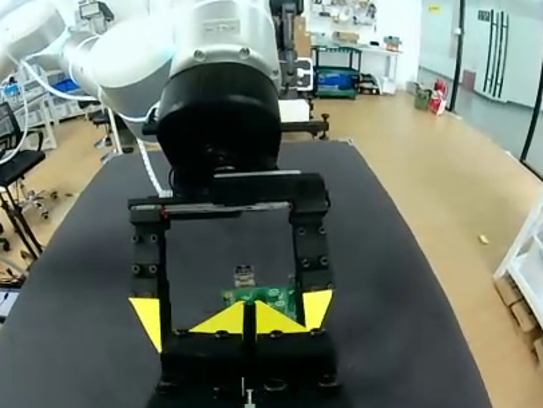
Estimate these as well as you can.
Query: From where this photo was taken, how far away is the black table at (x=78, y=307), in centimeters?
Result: approx. 32.3 centimeters
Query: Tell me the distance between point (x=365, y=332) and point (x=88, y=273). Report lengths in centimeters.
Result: approx. 41.5 centimeters
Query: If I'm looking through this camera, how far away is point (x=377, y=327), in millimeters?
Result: approx. 309 millimeters
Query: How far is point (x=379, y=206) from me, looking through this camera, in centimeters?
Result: approx. 50.3 centimeters
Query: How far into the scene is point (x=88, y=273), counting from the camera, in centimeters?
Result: approx. 37.6 centimeters
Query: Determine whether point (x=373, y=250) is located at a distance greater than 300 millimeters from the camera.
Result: yes
